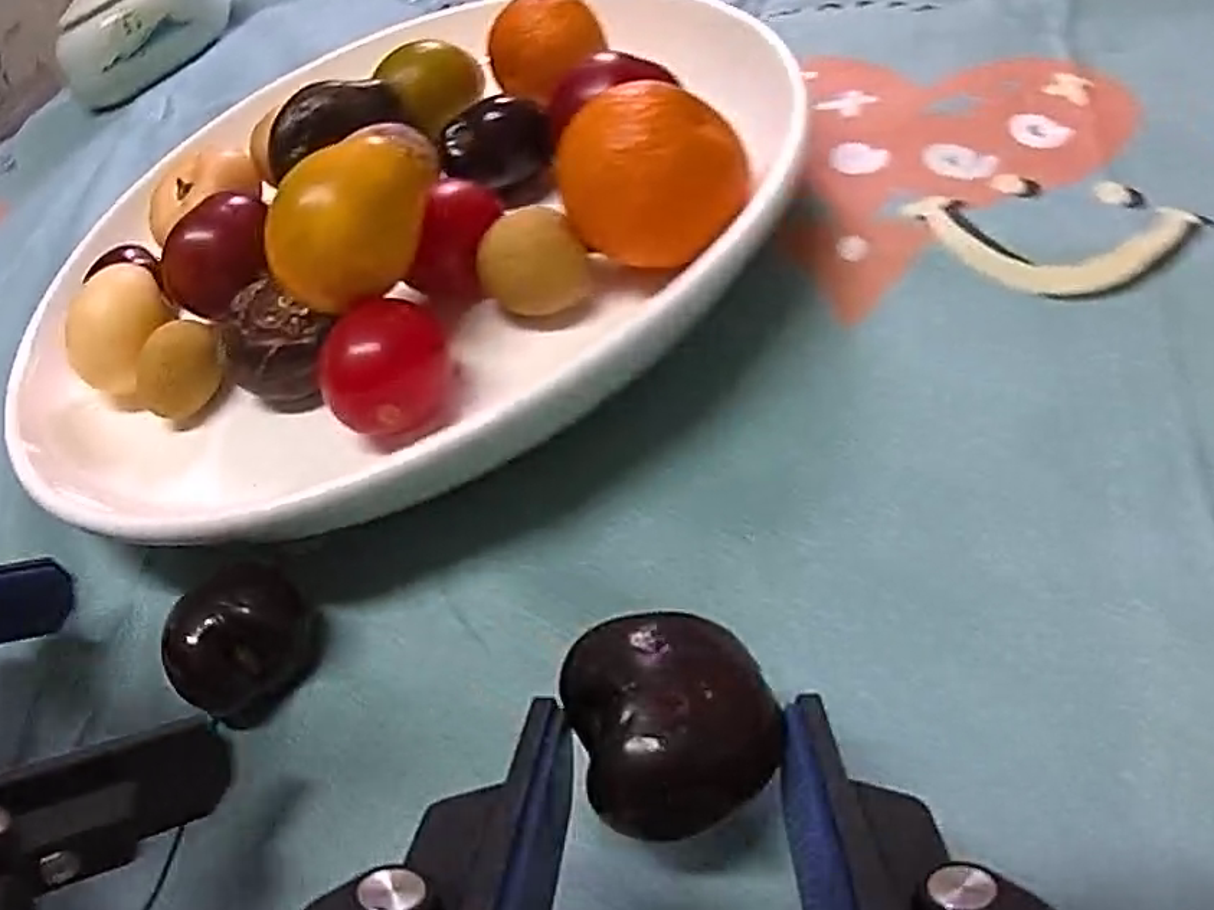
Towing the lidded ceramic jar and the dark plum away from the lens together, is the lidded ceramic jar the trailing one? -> no
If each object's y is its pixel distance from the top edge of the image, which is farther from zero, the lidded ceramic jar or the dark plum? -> the dark plum
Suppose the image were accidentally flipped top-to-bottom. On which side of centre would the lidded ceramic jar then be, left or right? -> left
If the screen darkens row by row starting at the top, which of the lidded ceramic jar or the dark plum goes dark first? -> the lidded ceramic jar
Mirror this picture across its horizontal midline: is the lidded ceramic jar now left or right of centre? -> left
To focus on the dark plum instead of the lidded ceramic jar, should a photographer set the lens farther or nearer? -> nearer
